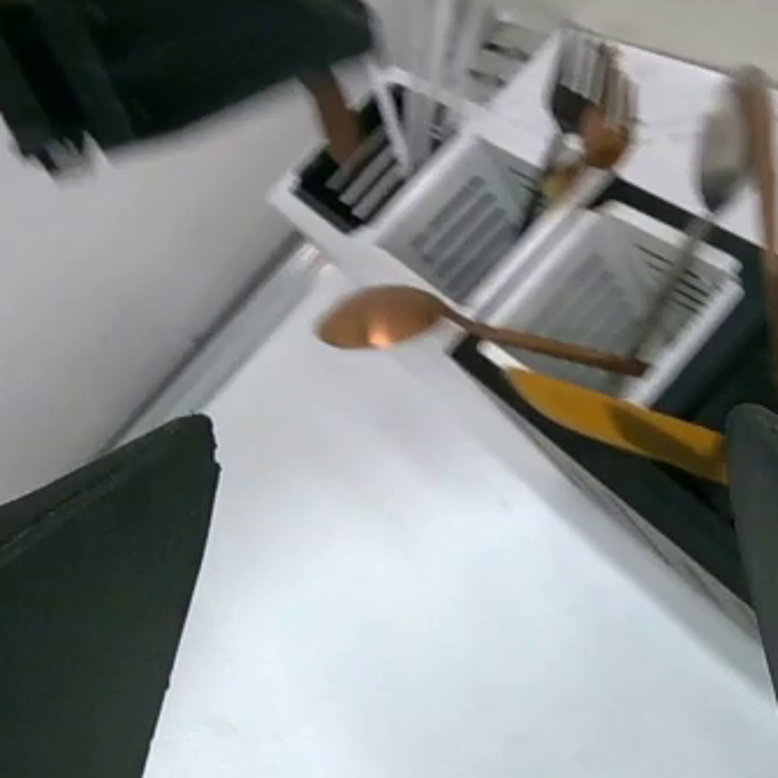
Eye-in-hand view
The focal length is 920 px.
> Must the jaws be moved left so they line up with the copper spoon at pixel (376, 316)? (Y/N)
Y
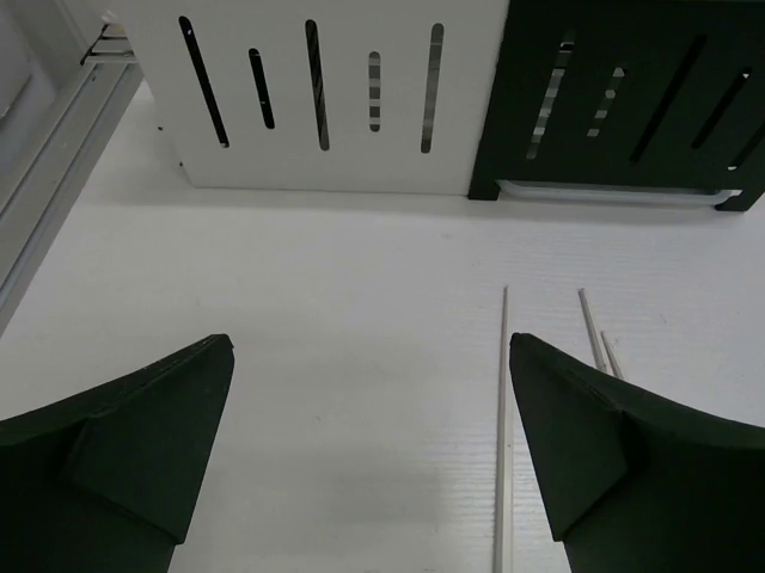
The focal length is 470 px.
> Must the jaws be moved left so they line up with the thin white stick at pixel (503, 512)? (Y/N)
N
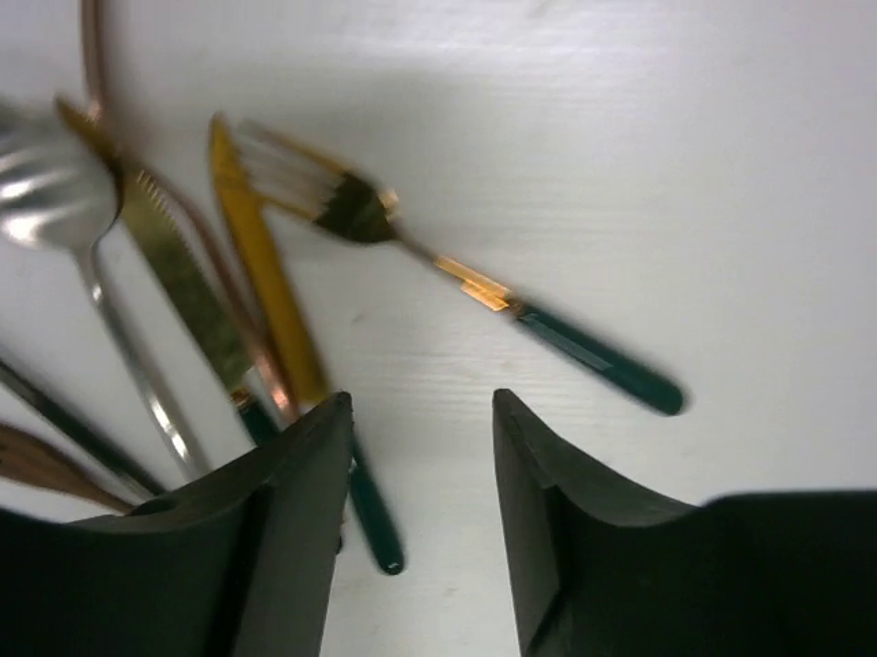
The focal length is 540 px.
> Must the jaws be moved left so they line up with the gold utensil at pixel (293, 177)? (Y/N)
Y
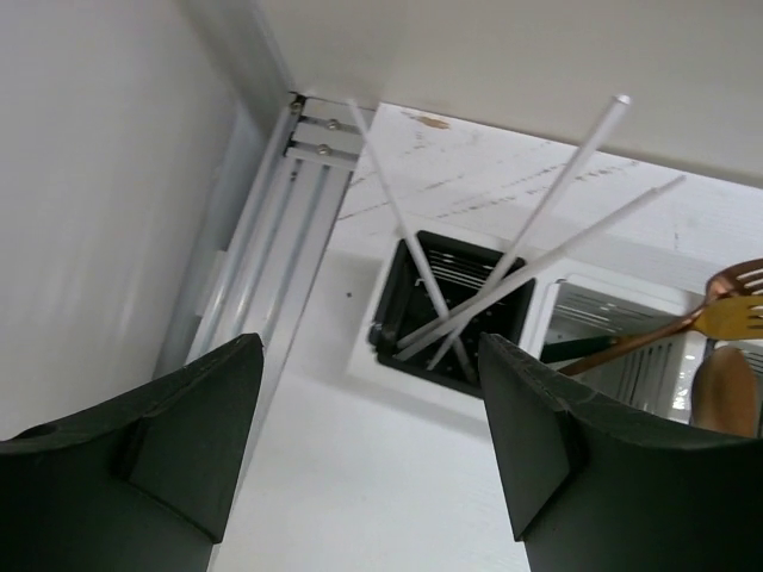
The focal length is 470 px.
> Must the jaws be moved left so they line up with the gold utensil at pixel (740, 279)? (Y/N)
N
